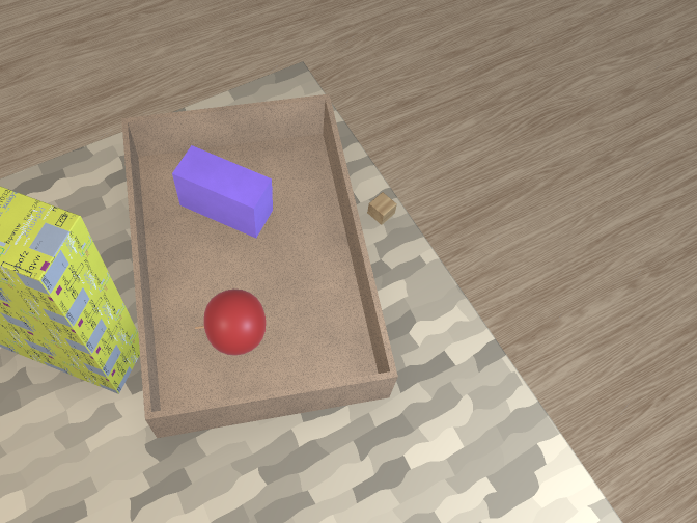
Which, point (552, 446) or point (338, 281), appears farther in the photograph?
point (338, 281)

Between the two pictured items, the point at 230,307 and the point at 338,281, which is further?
the point at 338,281

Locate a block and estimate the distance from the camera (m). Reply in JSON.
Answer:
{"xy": [382, 208], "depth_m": 0.913}

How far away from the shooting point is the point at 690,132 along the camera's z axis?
1.936 meters

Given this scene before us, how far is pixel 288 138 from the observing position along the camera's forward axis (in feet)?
3.213

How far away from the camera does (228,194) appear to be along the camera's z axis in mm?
849

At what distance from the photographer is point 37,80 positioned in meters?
1.864

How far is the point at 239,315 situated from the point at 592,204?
1270mm

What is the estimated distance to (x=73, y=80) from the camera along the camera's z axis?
187.2 centimetres

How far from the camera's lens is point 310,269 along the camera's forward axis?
892 mm

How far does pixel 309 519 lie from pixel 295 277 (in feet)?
0.918

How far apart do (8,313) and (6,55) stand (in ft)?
4.847

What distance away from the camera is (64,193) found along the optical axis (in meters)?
0.919

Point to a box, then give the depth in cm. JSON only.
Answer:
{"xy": [2, 265], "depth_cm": 55.0}

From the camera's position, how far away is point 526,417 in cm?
82.9

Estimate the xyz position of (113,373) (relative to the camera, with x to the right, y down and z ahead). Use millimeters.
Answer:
(-249, 118, 767)

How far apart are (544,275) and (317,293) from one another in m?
0.965

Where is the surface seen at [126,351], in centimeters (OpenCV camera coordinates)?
(-24.0, 9.7, 78.0)
